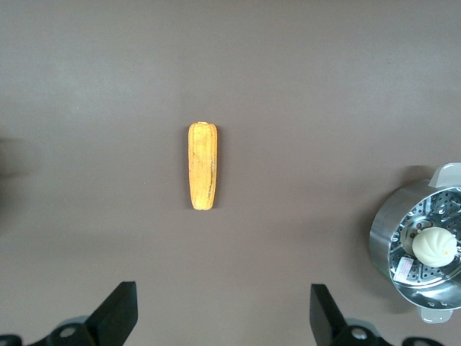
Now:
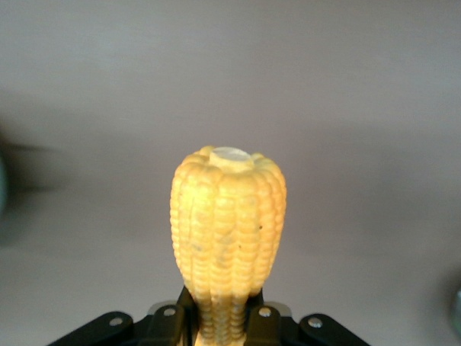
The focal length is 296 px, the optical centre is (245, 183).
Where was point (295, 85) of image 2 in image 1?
[207, 72]
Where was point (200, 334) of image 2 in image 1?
moved
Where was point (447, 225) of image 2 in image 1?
[346, 173]
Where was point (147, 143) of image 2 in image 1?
[96, 127]
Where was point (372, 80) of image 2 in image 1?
[265, 63]
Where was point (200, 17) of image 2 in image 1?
[129, 26]
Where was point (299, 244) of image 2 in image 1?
[230, 202]
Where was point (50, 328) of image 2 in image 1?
[16, 313]
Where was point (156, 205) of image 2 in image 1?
[108, 180]
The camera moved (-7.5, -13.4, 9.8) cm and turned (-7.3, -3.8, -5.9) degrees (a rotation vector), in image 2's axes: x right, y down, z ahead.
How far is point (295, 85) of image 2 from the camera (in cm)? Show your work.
Match in image 1: (207, 72)
Lens distortion: small
Without the rotation = (207, 72) rotated by (7.3, 3.8, 5.9) degrees = (239, 25)
Parallax in y = 25 − 85 = -60 px
Pixels from centre = 25 − 183 = -158 px
Depth = (focal length × move down − pixels from centre × move ahead) ÷ parallax = (296 × (-13.4) − (-158) × 9.8) ÷ (-60) = (-3966.4 − (-1548.4)) ÷ (-60) = -2418 ÷ (-60) = 40.3 cm
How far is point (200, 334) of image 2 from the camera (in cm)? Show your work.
Match in image 1: it moved, so can't triangulate
Depth by eye ≈ 13.3 cm
